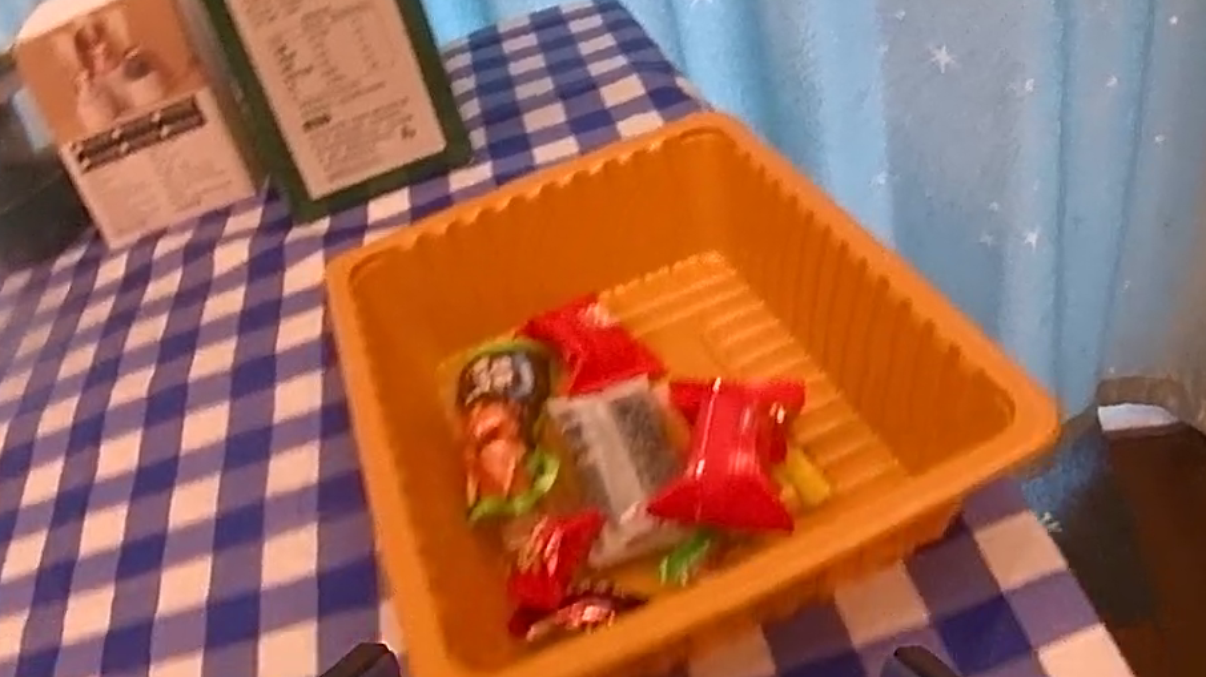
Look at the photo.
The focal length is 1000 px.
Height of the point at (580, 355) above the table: 2 cm
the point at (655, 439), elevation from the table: 2 cm
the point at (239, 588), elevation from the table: 0 cm
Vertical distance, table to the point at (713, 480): 4 cm
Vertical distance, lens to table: 30 cm
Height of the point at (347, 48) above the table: 10 cm
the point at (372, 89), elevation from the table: 7 cm
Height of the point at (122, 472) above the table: 0 cm
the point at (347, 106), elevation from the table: 7 cm
